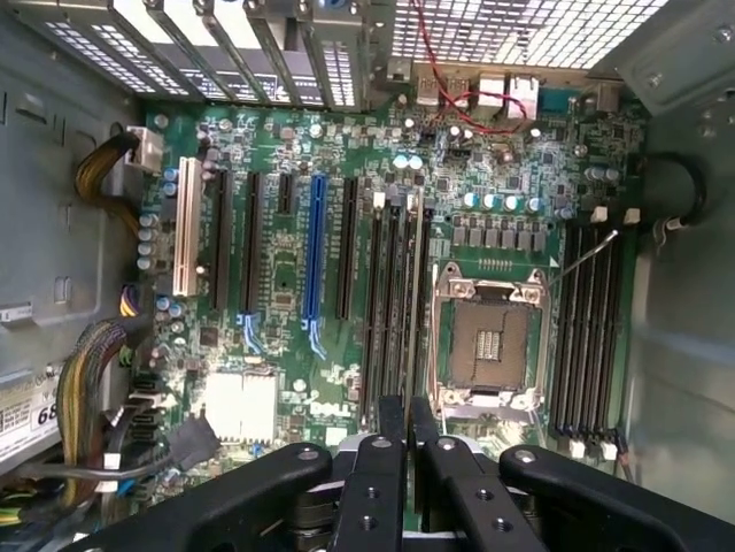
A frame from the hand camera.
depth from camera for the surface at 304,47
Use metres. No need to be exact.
0.20

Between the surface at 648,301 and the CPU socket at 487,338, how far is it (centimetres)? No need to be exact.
10

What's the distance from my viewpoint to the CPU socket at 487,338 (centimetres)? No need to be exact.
29

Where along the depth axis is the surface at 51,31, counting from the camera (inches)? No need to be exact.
8

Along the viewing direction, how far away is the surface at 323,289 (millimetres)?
290

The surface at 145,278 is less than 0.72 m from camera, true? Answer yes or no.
Yes

